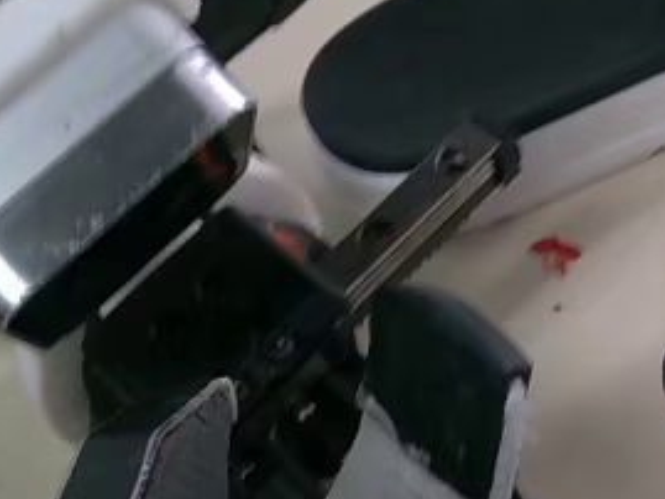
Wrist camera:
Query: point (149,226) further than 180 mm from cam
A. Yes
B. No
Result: B. No
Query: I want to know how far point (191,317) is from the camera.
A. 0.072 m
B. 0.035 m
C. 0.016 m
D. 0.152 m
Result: D. 0.152 m
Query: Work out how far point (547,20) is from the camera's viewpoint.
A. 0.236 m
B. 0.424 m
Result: A. 0.236 m
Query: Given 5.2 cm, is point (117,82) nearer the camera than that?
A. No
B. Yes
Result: A. No
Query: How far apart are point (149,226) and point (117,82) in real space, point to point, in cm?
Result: 1.8 cm
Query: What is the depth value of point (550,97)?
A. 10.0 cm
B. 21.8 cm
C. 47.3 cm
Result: B. 21.8 cm
